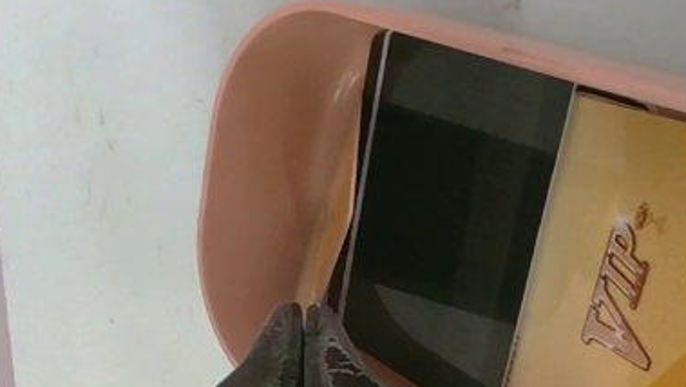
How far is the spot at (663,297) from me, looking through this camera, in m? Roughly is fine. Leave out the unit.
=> 0.15
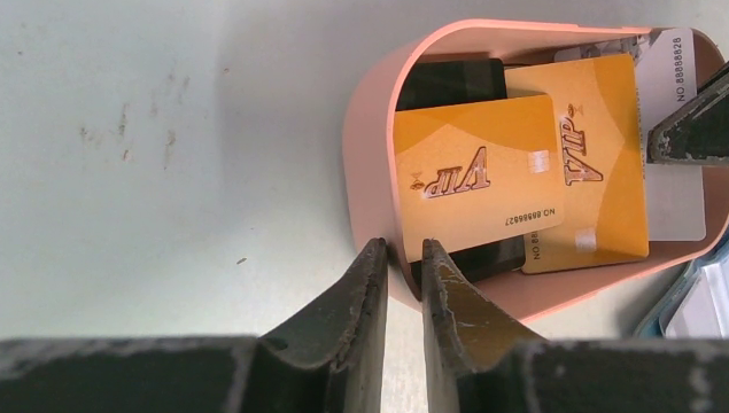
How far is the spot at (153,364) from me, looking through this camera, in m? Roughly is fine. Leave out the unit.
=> 0.03
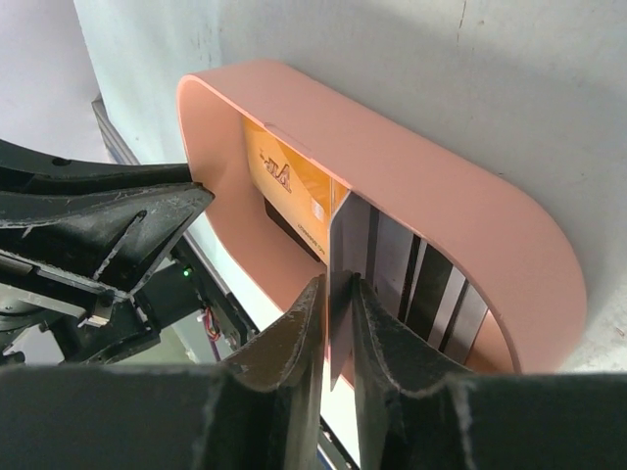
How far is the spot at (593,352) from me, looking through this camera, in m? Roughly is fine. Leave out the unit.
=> 0.12
